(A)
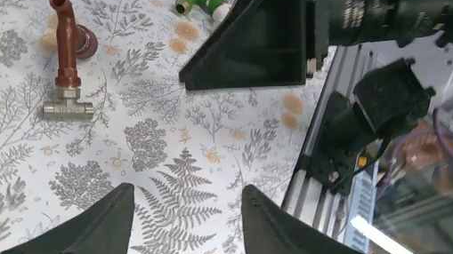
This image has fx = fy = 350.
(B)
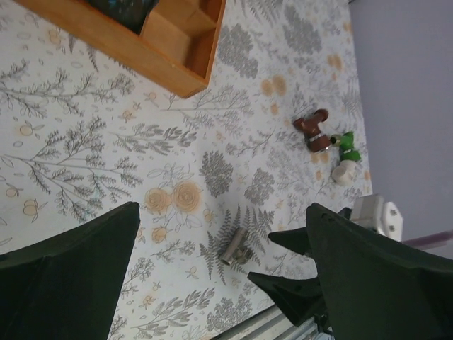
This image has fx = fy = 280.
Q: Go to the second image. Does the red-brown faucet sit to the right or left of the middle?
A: right
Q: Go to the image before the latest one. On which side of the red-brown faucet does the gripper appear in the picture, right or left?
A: right
